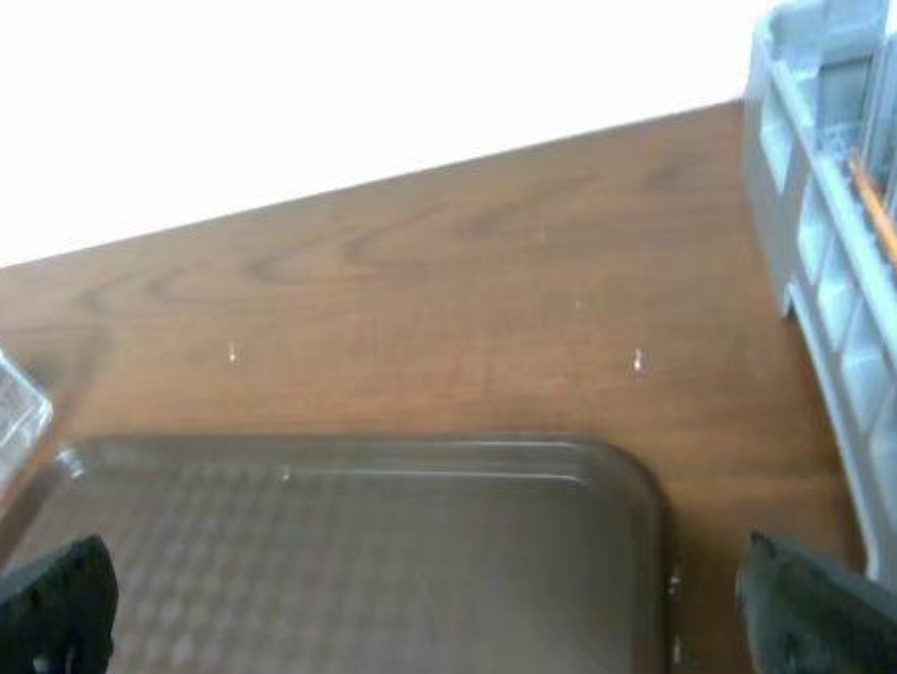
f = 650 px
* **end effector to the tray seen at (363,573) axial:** 176 mm
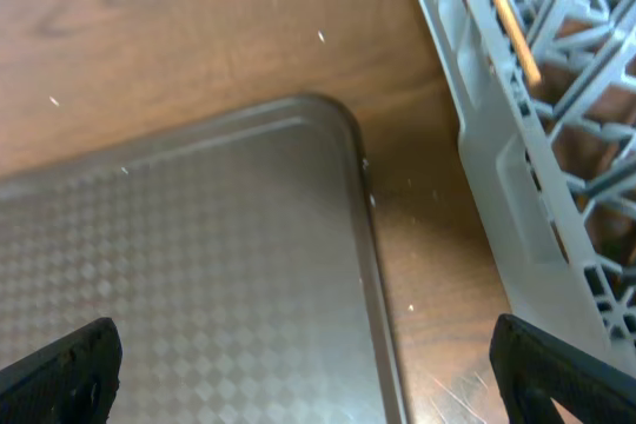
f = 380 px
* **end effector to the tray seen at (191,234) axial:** 206 mm
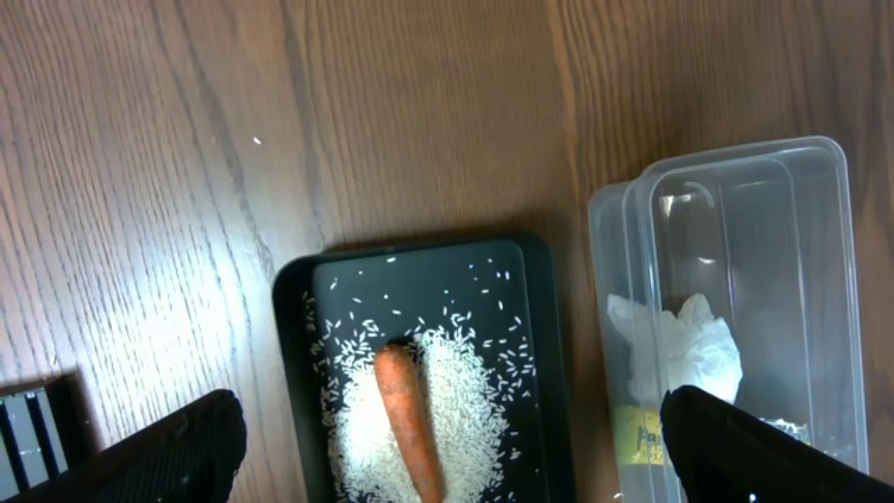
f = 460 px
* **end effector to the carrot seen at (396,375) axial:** 177 mm
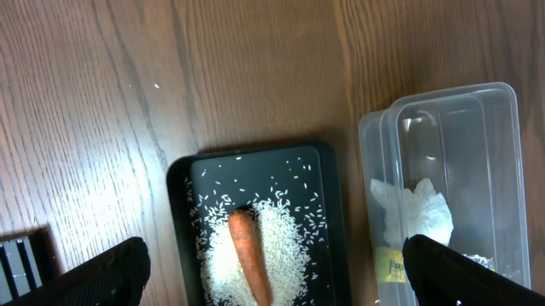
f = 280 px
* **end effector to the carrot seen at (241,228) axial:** 177 mm
